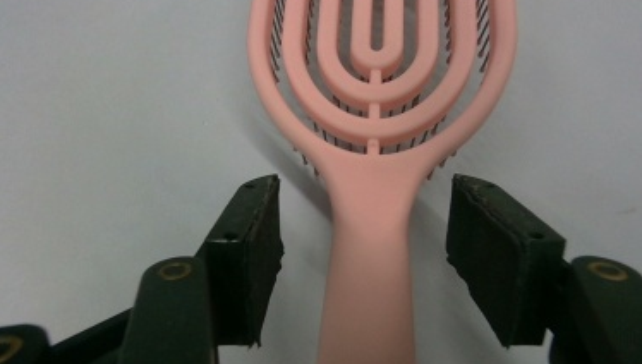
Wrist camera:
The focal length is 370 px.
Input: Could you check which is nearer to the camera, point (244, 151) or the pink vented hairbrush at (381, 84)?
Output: pink vented hairbrush at (381, 84)
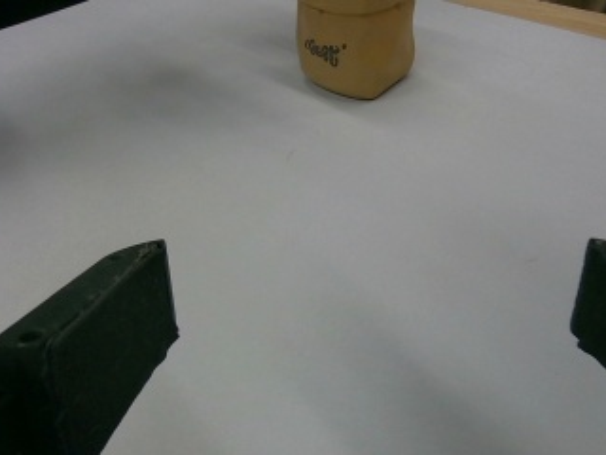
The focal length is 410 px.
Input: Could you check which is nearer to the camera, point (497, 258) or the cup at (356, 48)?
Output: point (497, 258)
